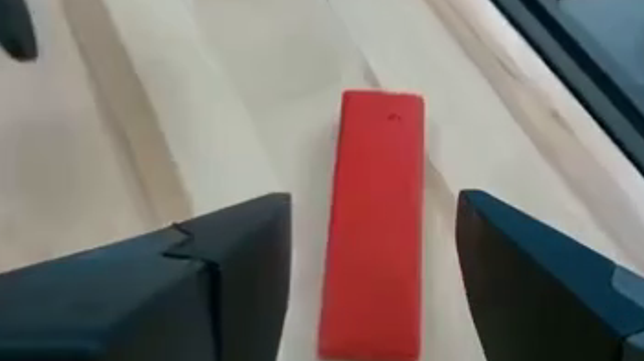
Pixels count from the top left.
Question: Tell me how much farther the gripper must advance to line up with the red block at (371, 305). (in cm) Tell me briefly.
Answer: 2.4cm ahead.

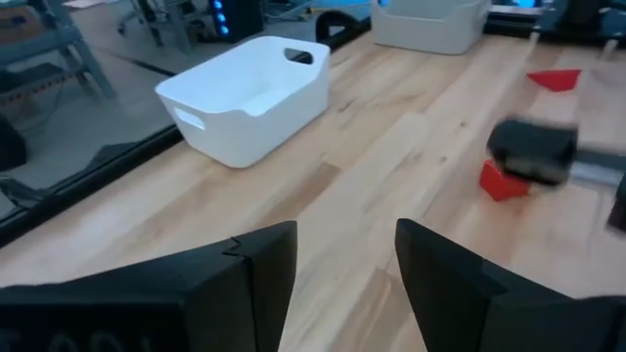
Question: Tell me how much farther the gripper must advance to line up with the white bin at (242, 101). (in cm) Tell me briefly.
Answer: 40.5cm ahead.

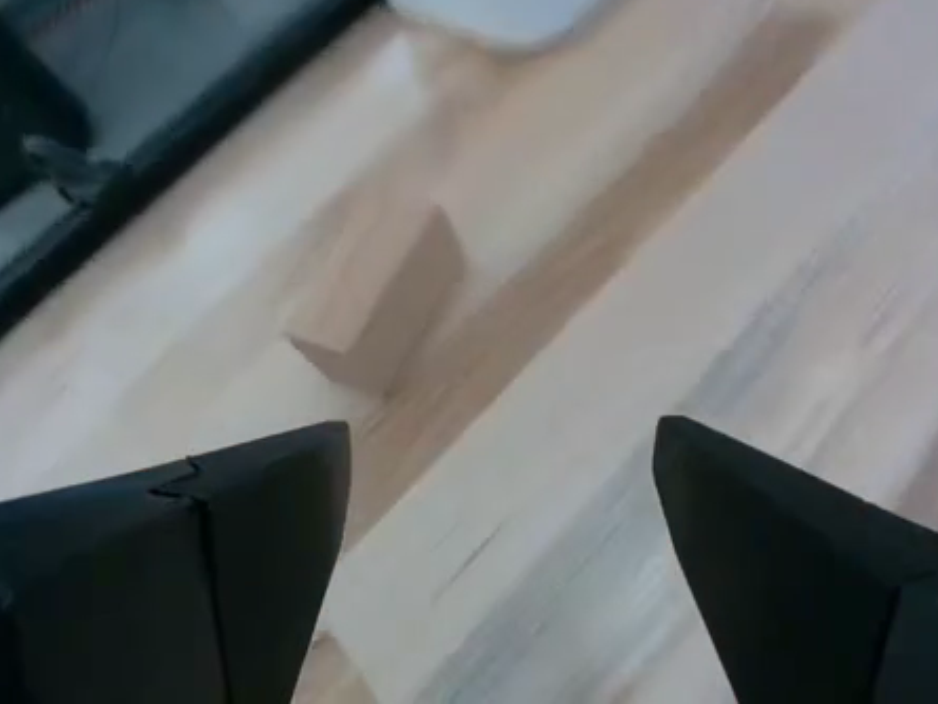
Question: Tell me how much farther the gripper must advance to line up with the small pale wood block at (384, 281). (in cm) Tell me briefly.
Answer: 12.0cm ahead.

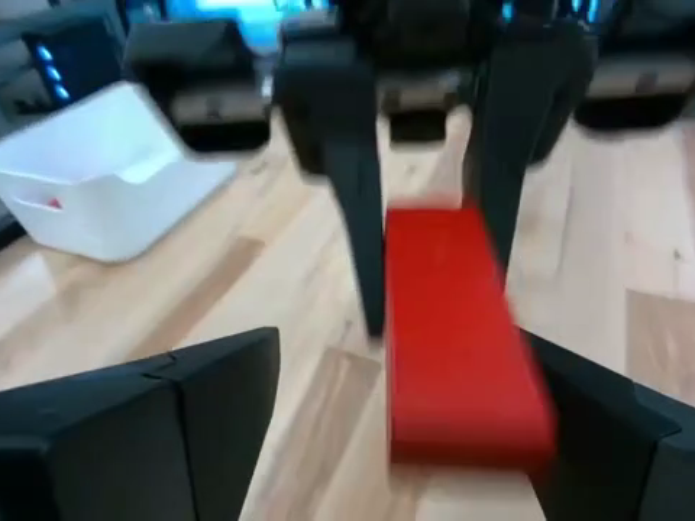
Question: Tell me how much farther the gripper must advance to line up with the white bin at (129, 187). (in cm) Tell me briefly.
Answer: 26.6cm ahead.

